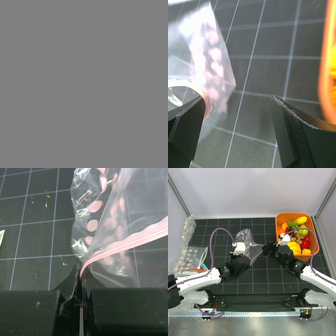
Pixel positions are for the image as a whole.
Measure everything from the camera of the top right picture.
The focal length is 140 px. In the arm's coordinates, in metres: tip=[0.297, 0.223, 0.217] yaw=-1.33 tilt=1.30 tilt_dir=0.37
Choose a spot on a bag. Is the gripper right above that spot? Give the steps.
Bag: at (208, 56)
Spot straight below the gripper: (274, 122)
Offset right in the picture ~ -0.205 m
Offset up in the picture ~ 0.230 m
Picture right, in the arm's axes = (cos(yaw), sin(yaw)) = (cos(-1.33), sin(-1.33)) = (0.238, -0.971)
Picture up, in the arm's axes = (-sin(yaw), cos(yaw)) = (0.971, 0.238)
Move = offset right * picture right + offset up * picture up = -0.205 * (0.238, -0.971) + 0.230 * (0.971, 0.238) = (0.175, 0.254) m
New position = tip + move = (0.297, 0.223) + (0.175, 0.254) = (0.472, 0.477) m
Distance to move = sqrt(0.175**2 + 0.254**2) = 0.308 m
Lined up (within 0.02 m)? 0.308 >= 0.02, so no
